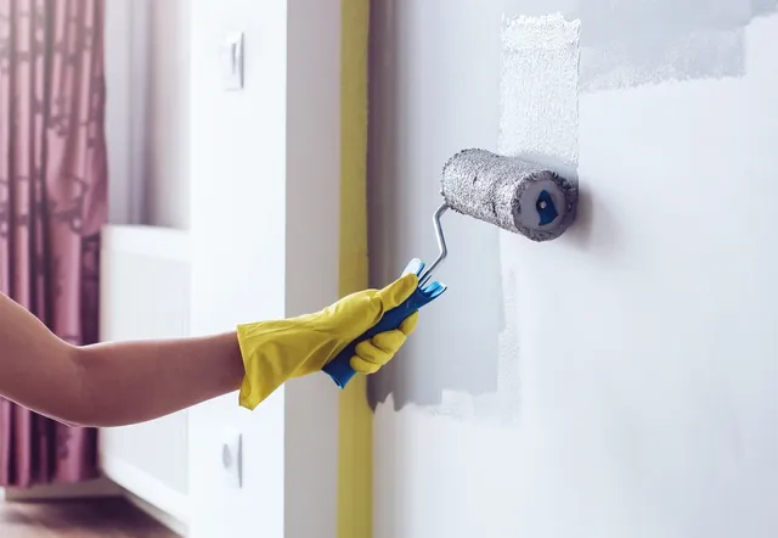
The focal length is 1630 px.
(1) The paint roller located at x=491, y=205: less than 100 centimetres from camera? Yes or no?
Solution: No.
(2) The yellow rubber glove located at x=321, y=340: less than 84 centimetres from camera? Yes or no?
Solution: No.
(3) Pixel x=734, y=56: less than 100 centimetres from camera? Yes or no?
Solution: No.
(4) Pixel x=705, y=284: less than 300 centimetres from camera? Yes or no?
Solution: Yes.
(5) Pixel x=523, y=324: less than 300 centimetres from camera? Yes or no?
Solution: Yes.
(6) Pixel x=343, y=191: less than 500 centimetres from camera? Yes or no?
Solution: Yes.
